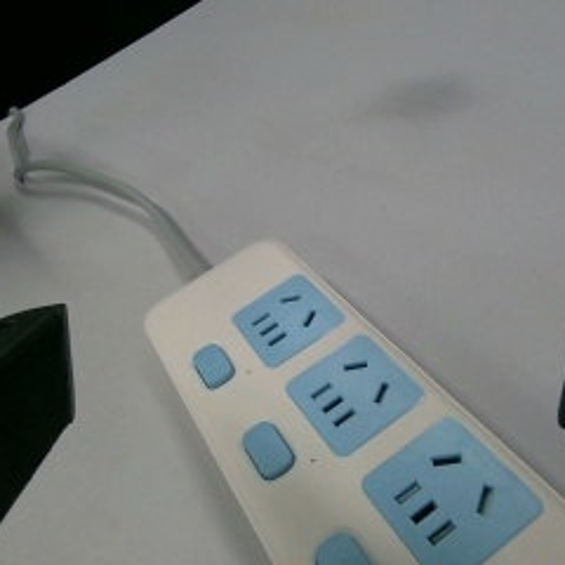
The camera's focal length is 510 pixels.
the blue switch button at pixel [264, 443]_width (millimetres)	12
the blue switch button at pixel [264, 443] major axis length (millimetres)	18
